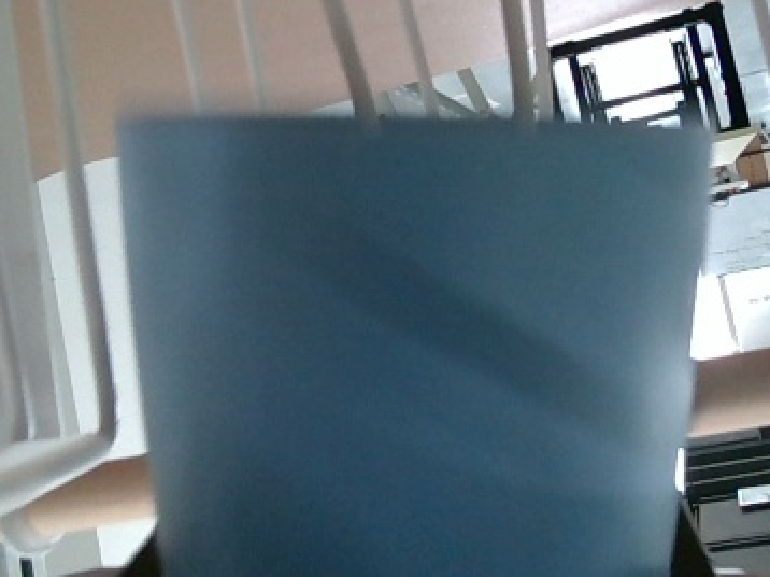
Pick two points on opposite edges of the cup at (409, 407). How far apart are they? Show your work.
Physical span ≈ 6.9 cm
Edge pixels: (145, 407), (687, 407)
Span in the image = 687 - 145 = 542 px
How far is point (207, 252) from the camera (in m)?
0.10
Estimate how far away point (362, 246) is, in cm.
9.2
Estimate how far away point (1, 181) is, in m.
0.17
